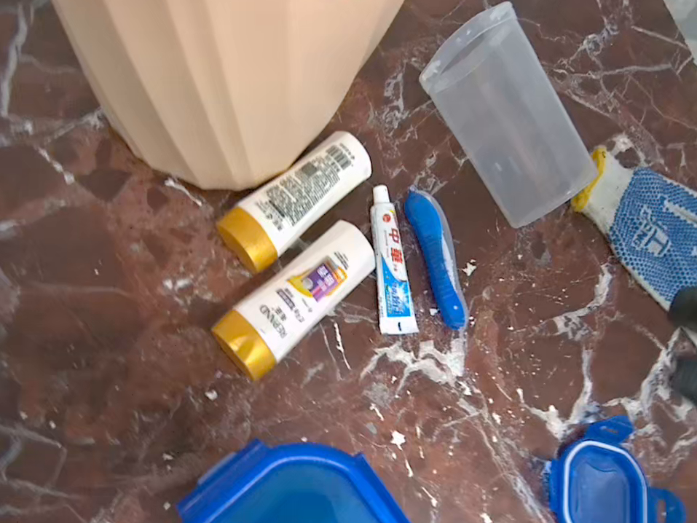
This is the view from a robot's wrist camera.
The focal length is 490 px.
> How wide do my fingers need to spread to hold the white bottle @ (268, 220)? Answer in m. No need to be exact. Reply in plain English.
The white bottle @ (268, 220) is roughly 0.04 m across.
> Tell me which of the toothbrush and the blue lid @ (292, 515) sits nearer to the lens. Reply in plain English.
The toothbrush and the blue lid @ (292, 515) differ in depth, and the closer of them is the blue lid.
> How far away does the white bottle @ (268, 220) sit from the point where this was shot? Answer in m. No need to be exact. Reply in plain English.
In this image, the depth of the white bottle @ (268, 220) is roughly 0.32 m.
